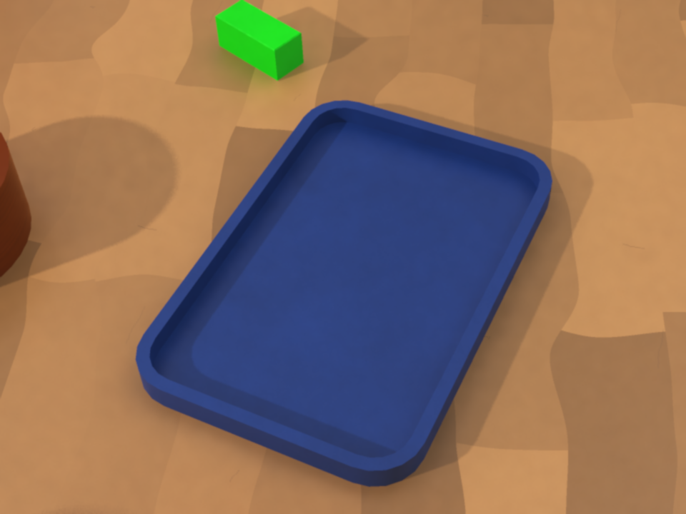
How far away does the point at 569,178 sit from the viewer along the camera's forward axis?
63.2cm

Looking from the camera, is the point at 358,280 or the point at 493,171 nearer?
the point at 358,280

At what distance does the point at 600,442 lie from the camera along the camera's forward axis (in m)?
0.518

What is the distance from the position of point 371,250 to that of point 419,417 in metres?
0.108

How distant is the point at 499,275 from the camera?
1.865ft

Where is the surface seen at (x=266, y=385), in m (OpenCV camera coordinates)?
(-0.037, 0.063, 0.542)

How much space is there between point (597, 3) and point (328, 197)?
0.818 feet

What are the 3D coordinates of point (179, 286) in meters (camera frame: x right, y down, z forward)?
(-0.084, 0.015, 0.571)

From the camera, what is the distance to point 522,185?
625mm

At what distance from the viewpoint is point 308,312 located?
0.571m

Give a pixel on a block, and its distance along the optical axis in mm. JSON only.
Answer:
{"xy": [259, 39], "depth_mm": 686}

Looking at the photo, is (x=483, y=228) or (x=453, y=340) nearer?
(x=453, y=340)

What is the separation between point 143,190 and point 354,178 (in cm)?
12.1

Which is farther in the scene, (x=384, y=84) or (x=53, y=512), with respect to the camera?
(x=384, y=84)

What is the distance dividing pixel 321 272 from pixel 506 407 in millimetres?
123

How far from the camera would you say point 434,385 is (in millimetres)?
539

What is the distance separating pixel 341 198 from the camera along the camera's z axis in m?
0.624

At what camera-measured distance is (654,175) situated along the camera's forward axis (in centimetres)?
63.2
